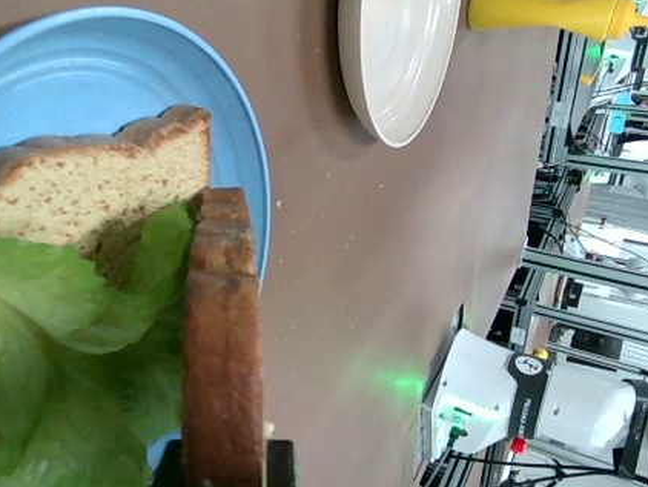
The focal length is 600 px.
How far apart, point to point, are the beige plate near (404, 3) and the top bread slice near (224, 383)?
Around 40.8 centimeters.
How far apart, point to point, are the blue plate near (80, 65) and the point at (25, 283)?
Around 9.2 centimeters.
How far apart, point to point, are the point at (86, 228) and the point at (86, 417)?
Around 7.4 centimeters.
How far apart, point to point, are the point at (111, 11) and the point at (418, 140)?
Around 43.9 centimeters.
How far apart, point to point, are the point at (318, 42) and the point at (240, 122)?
Around 12.7 centimeters.
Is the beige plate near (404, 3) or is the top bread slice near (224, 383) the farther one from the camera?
I'd go with the beige plate.
